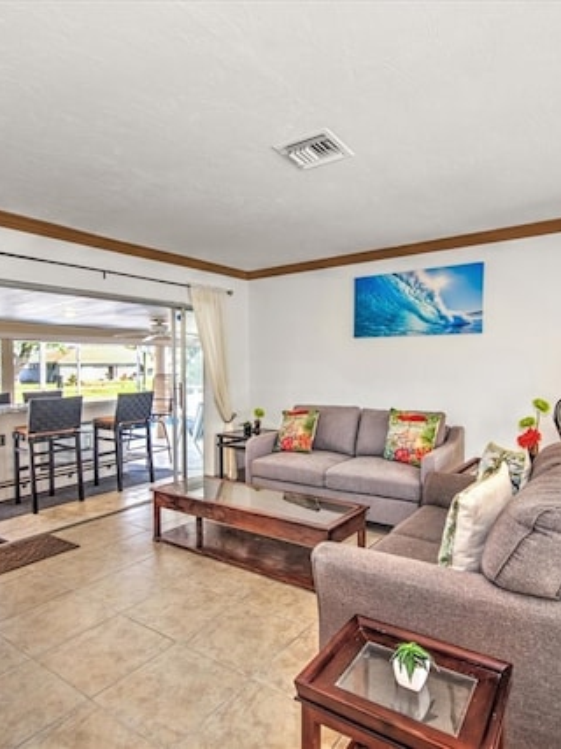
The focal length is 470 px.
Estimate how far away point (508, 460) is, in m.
2.559
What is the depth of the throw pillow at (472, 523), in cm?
172.4
